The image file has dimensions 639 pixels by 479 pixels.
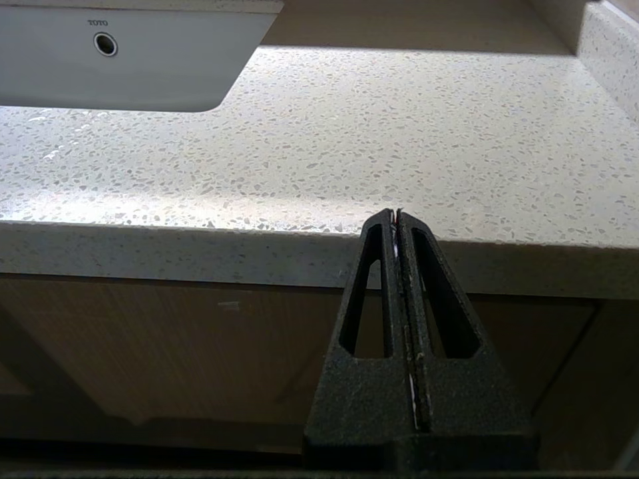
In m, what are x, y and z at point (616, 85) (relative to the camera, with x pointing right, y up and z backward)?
(0.207, 0.108, -0.277)

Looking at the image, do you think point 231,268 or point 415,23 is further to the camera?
point 415,23

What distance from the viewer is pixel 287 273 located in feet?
0.647

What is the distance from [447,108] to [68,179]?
0.224 metres

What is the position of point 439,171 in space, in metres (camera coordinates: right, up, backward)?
(0.063, 0.035, -0.218)

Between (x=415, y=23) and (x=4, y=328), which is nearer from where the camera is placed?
(x=4, y=328)

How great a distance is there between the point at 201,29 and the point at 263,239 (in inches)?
18.44

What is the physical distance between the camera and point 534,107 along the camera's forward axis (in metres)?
0.277

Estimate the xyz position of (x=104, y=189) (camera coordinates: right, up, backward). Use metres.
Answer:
(-0.102, 0.024, -0.215)

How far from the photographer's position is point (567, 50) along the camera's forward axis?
14.07 inches

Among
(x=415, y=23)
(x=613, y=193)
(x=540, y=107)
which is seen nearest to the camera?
(x=613, y=193)

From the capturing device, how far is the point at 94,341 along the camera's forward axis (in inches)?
9.96

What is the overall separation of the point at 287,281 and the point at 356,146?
9.1 centimetres

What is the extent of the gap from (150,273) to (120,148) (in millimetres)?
81

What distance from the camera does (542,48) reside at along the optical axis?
364 mm

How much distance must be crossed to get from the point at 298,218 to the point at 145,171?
0.090 m

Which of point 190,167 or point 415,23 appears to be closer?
point 190,167

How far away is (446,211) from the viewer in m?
0.192

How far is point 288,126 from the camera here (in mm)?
264

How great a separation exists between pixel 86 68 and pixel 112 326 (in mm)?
497

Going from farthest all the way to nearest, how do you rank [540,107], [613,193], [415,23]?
[415,23] > [540,107] > [613,193]

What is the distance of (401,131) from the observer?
256 millimetres

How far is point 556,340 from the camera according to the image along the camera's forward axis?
210 mm
